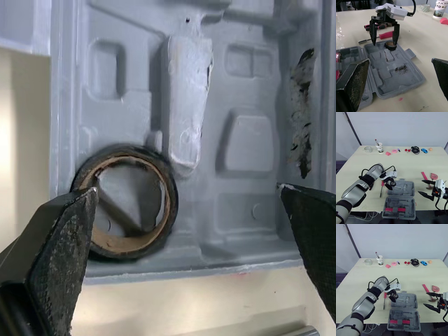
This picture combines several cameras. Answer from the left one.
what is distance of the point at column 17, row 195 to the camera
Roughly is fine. 101 millimeters.
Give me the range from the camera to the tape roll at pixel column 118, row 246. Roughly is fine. 103 millimeters.
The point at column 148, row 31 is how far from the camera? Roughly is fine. 109 millimeters.
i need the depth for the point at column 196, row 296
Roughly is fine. 122 millimeters.
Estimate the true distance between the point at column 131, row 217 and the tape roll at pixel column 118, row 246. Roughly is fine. 12 millimeters.
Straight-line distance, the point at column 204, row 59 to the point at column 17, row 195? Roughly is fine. 91 millimeters.
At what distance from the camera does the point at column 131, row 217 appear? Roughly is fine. 107 millimeters.
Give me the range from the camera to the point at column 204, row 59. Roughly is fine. 113 millimeters.
